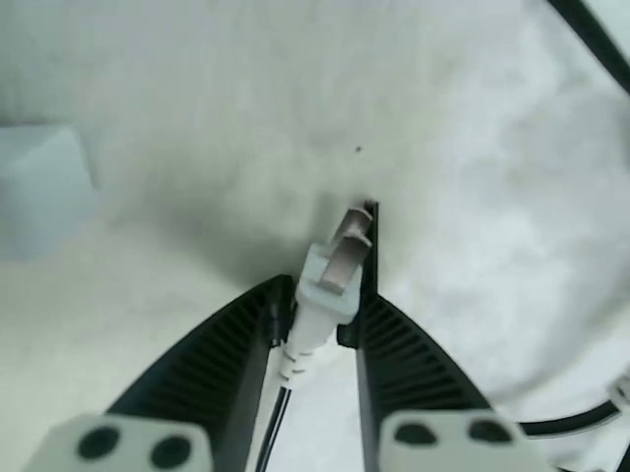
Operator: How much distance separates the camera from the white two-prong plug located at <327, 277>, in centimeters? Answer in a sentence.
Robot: The z-distance from the camera to the white two-prong plug located at <327, 277> is 11.4 centimeters.
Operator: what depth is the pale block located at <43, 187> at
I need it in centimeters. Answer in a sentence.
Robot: Seen from the camera, the pale block located at <43, 187> lies at a depth of 11.0 centimeters.
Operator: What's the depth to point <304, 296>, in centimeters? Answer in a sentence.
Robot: The estimated depth of point <304, 296> from the camera is 11.5 centimeters.
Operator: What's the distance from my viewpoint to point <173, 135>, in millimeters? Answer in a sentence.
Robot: The range from the camera to point <173, 135> is 115 millimeters.
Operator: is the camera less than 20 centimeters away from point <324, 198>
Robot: Yep
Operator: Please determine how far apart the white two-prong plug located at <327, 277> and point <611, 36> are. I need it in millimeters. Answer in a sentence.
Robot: A straight line from the white two-prong plug located at <327, 277> to point <611, 36> would be 93 millimeters long.
